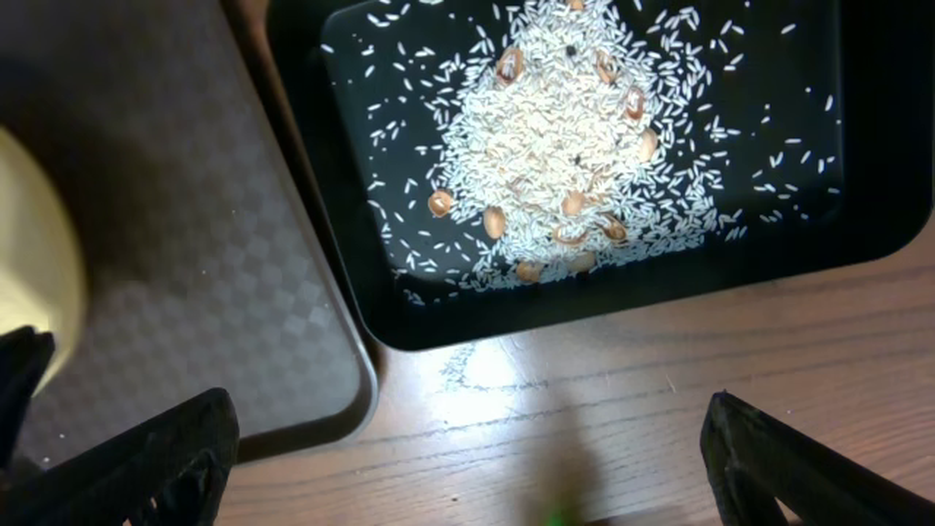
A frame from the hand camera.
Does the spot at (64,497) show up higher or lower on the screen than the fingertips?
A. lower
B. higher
A.
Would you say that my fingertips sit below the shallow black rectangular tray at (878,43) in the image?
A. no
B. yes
B.
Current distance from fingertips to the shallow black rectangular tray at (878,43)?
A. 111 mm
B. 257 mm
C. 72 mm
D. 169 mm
B.
